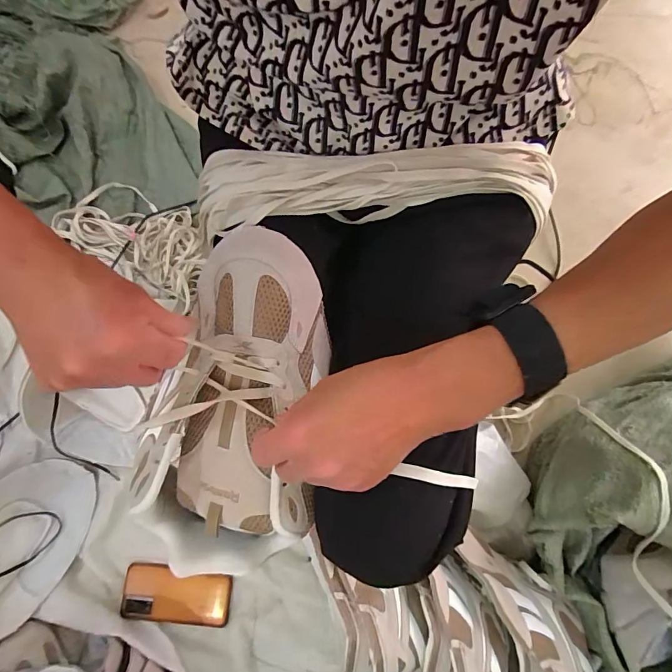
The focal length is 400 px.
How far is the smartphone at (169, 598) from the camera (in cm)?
61.4
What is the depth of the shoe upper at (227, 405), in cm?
31.1
